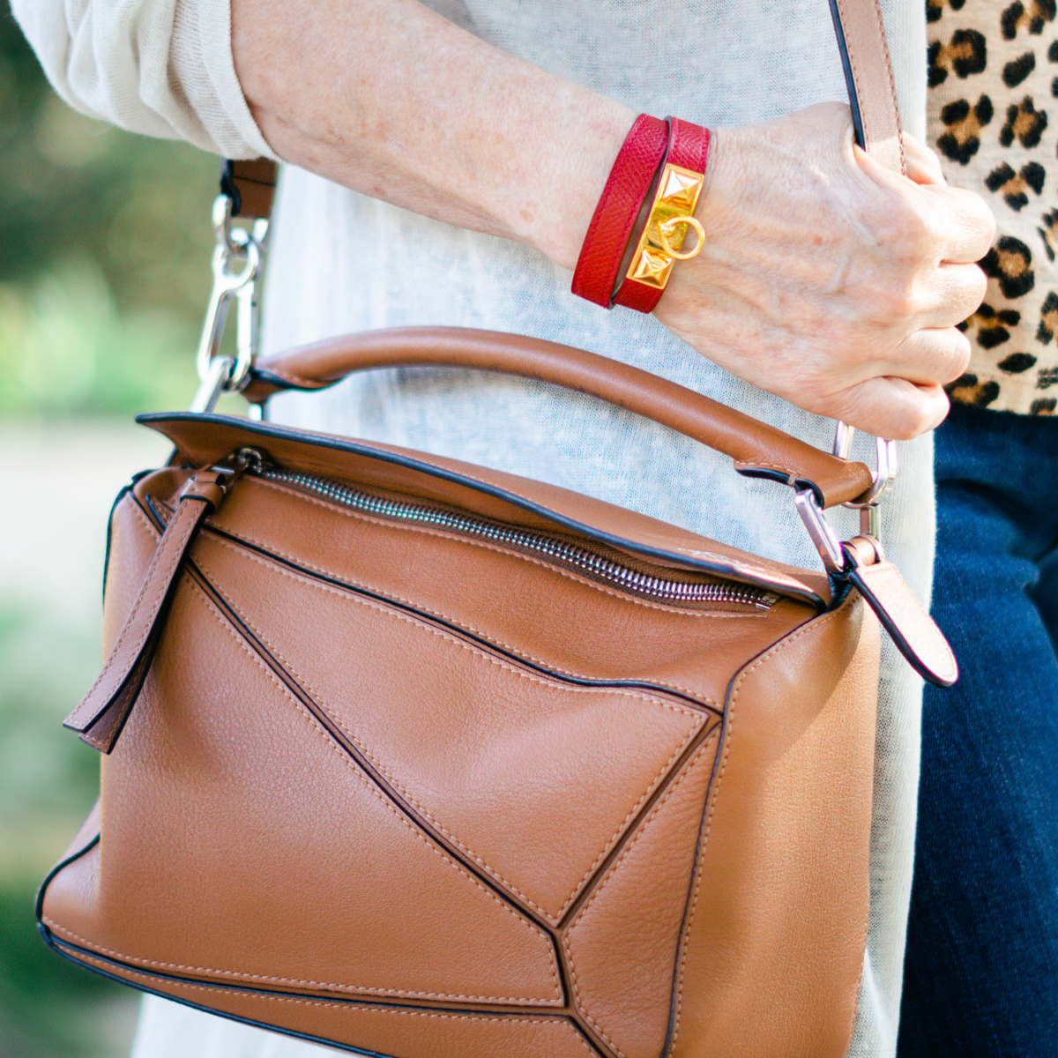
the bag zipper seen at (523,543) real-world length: 166 mm
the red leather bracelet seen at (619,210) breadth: 12 mm
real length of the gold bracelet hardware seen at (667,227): 36 mm
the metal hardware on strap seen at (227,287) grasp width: 18 mm
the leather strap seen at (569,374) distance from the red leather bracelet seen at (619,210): 59 mm
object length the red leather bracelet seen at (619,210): 56 mm
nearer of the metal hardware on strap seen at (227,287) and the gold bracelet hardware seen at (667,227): The gold bracelet hardware
